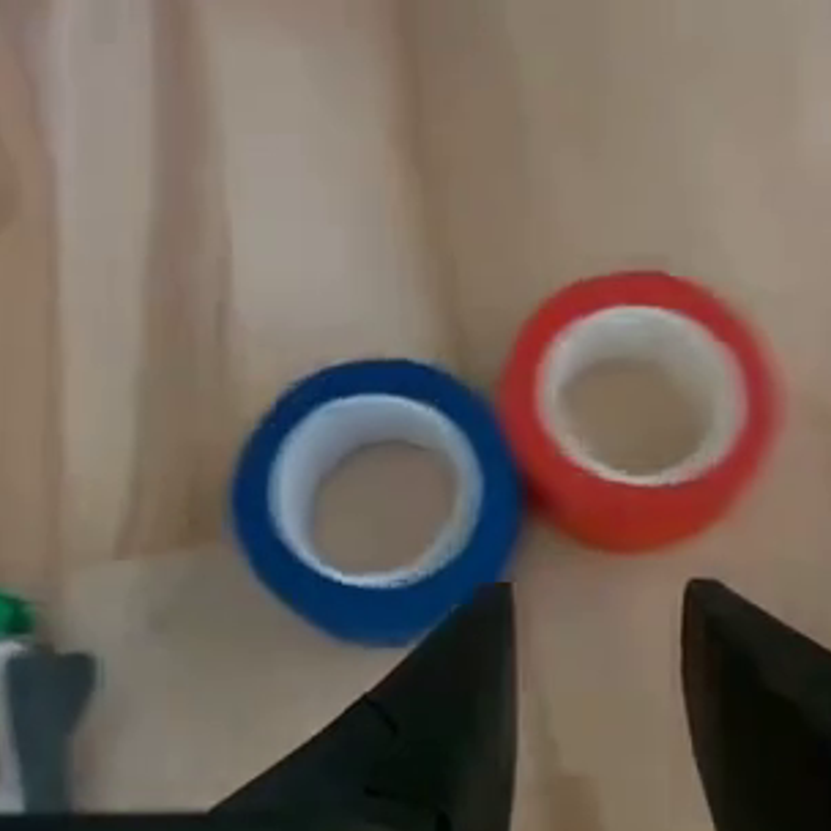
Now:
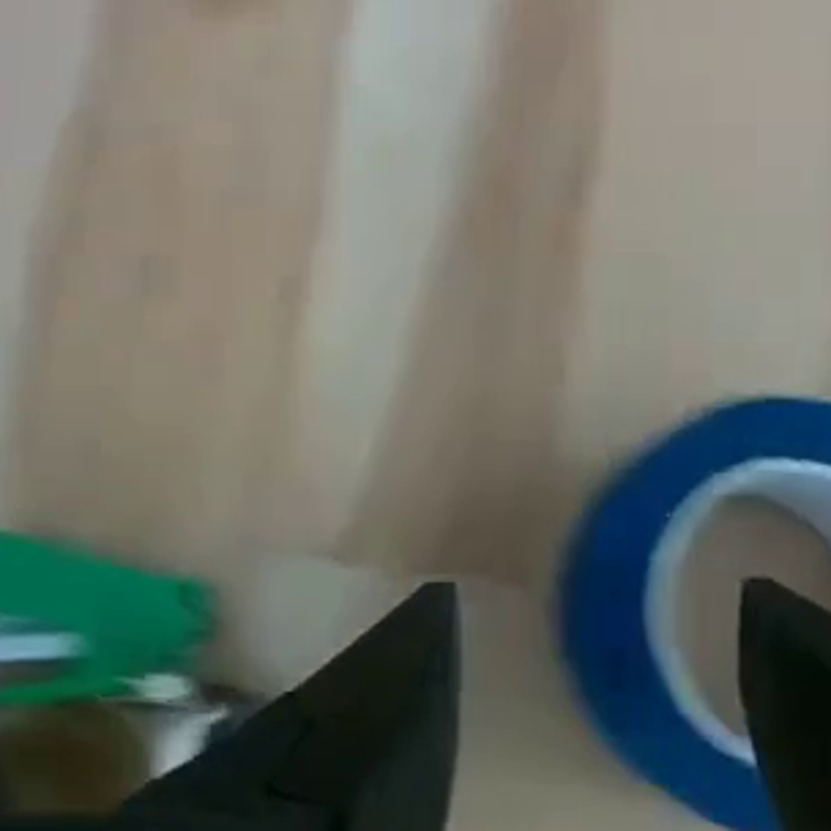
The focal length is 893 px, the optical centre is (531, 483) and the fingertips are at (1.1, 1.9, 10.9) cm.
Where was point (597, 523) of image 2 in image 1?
[238, 478]
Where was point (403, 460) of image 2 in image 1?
[145, 487]
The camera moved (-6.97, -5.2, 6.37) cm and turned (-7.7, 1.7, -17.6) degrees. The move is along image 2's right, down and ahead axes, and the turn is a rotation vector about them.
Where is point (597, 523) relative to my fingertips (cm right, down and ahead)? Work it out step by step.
Same point in image 1: (238, 478)
Lens distortion: small
Corrected for the turn = (238, 478) rotated by (7.7, -1.7, 17.6) degrees = (238, 263)
Parallax in x = 238 - 597 = -359 px
Pixels from centre = 238 - 531 = -293 px
Depth = (focal length * move right - pixels from centre * move ahead) / parallax = (893 * (-6.97) - (-293) * 6.37) / (-359) = (-6224.21 - (-1866.41)) / (-359) = -4357.8 / (-359) = 12.1 cm
Right of the camera = (x - centre x) * depth / focal length = (597 - 531) * 12.1 / 893 = 0.9 cm
Down from the camera = (y - centre y) * depth / focal length = (523 - 483) * 12.1 / 893 = 0.5 cm
Offset = (right, down, depth) - fingertips = (0.9, 0.5, 12.1) - (1.1, 1.9, 10.9) = (-0.2, -1.4, 1.2) cm
Between the fingers? no
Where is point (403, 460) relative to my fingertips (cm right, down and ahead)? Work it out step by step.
Same point in image 1: (145, 487)
Lens distortion: small
Corrected for the turn = (145, 487) rotated by (7.7, -1.7, 17.6) degrees = (143, 242)
Parallax in x = 143 - 403 = -260 px
Pixels from centre = 143 - 531 = -388 px
Depth = (focal length * move right - pixels from centre * move ahead) / parallax = (893 * (-6.97) - (-388) * 6.37) / (-260) = (-6224.21 - (-2471.56)) / (-260) = -3752.65 / (-260) = 14.4 cm
Right of the camera = (x - centre x) * depth / focal length = (403 - 531) * 14.4 / 893 = -2.1 cm
Down from the camera = (y - centre y) * depth / focal length = (460 - 483) * 14.4 / 893 = -0.4 cm
Offset = (right, down, depth) - fingertips = (-2.1, -0.4, 14.4) - (1.1, 1.9, 10.9) = (-3.2, -2.3, 3.5) cm
Between the fingers? no
